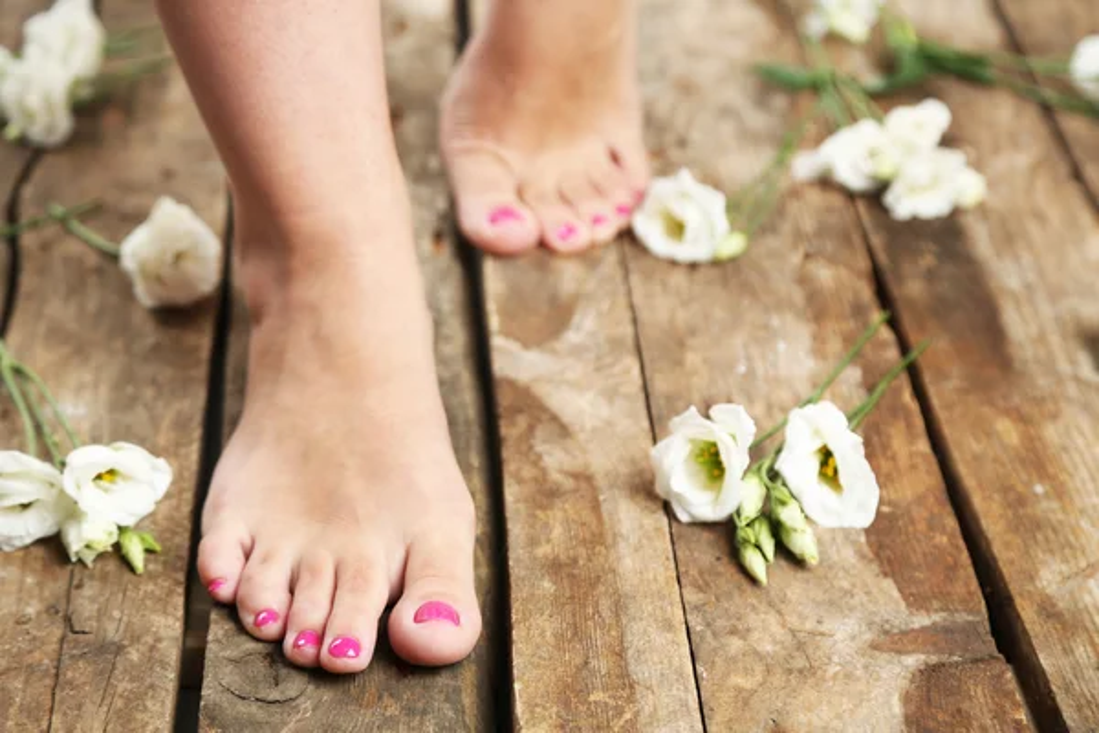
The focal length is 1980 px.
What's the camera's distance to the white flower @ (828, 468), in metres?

approx. 0.600 m

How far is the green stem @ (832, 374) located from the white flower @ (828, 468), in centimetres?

approx. 7.4 cm

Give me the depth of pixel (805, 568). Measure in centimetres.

approx. 60.3 cm

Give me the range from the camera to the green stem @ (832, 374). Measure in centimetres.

approx. 66.7 cm

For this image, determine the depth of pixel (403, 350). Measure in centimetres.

approx. 62.0 cm

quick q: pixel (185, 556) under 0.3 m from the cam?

no

